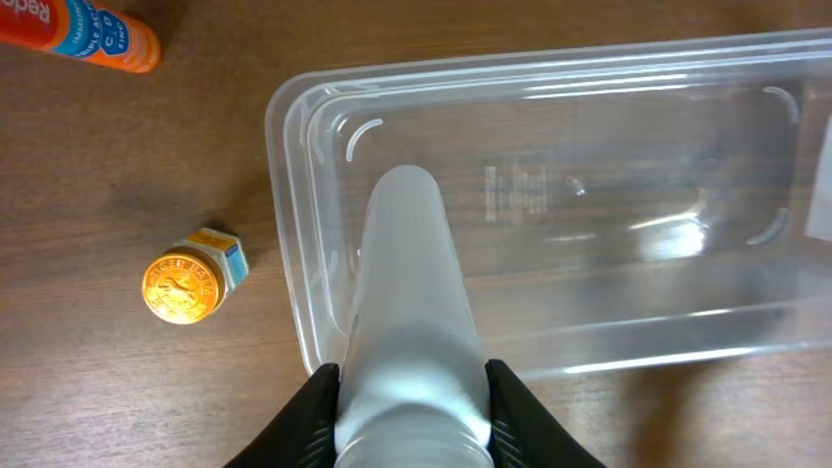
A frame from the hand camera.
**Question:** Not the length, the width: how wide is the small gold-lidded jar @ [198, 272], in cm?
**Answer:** 3.8 cm

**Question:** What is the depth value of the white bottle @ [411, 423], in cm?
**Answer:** 7.5 cm

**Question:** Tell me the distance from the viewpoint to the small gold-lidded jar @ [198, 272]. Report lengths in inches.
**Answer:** 8.3 in

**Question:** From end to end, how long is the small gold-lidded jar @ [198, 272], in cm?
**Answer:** 5.8 cm

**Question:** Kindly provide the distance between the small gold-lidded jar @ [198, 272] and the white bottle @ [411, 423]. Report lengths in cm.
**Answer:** 17.6 cm

